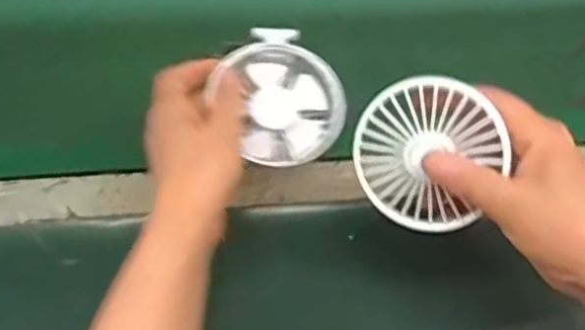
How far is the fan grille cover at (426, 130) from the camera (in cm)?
41.3
